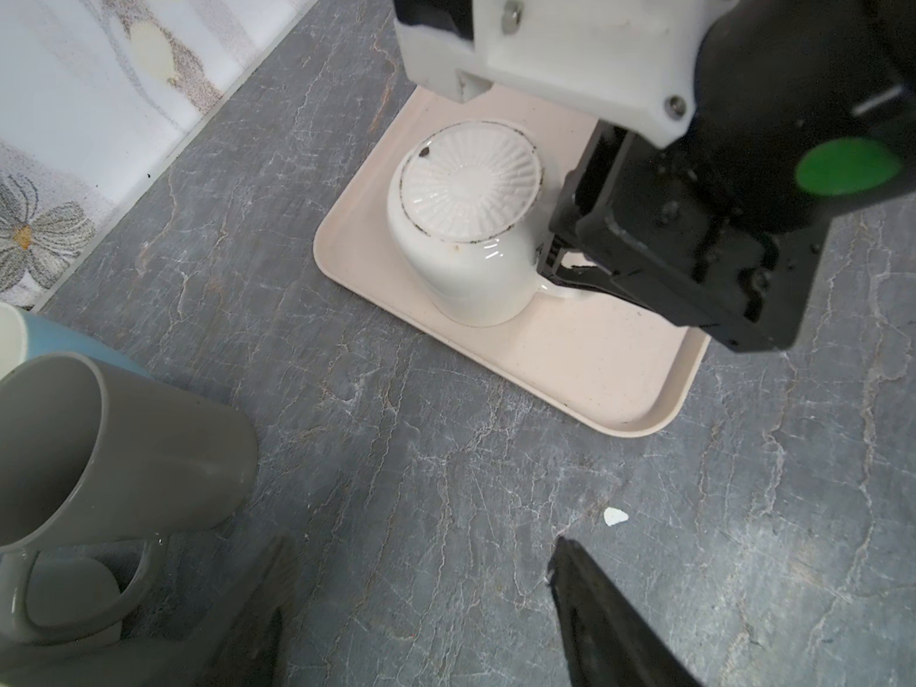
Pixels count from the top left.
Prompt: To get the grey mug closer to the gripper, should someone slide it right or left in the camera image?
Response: right

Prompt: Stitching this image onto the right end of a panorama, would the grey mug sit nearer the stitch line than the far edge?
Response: yes

